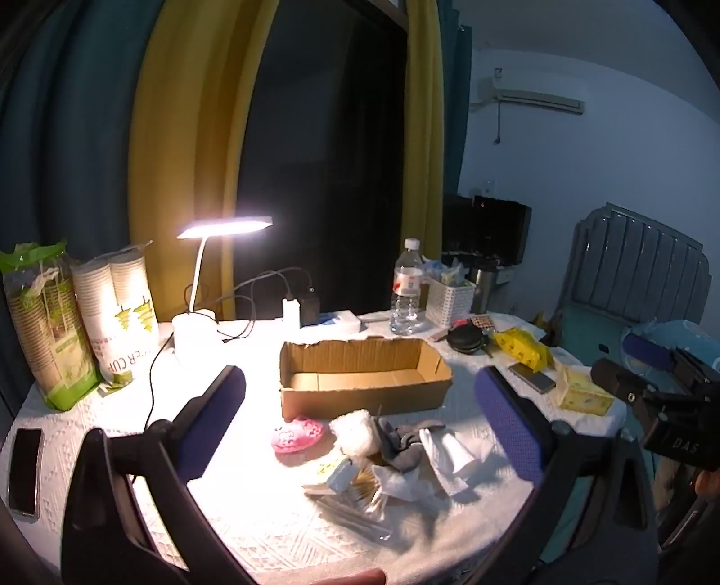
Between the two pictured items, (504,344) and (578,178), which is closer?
(504,344)

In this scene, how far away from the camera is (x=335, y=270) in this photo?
3.804 ft

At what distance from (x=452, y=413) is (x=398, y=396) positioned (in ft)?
0.370

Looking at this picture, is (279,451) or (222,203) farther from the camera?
(222,203)

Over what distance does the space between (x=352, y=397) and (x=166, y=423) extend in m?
0.320

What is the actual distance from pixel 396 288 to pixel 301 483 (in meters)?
0.453

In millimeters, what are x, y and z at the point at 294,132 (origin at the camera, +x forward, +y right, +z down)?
(870, -233, -577)

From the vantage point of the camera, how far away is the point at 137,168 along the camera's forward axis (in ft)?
1.340

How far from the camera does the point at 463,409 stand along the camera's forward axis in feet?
1.353

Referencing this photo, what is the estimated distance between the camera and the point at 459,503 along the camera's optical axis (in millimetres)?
243

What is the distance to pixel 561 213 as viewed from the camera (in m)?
1.683

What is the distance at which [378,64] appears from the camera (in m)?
1.014

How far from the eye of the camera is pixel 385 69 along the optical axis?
3.416 feet

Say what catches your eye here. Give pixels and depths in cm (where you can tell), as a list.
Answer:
- grey sock (403, 443): 30.5 cm
- open cardboard box (360, 378): 47.8 cm
- phone (25, 473)
- white fluffy ball (358, 432): 29.0 cm
- lit desk lamp (198, 315): 46.8 cm

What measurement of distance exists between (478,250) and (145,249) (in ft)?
6.677

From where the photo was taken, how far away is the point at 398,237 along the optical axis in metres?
1.208

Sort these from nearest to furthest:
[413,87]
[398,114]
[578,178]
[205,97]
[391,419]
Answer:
[391,419] → [205,97] → [413,87] → [398,114] → [578,178]

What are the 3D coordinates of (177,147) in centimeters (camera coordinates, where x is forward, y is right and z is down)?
(44.0, -38.6, -30.7)
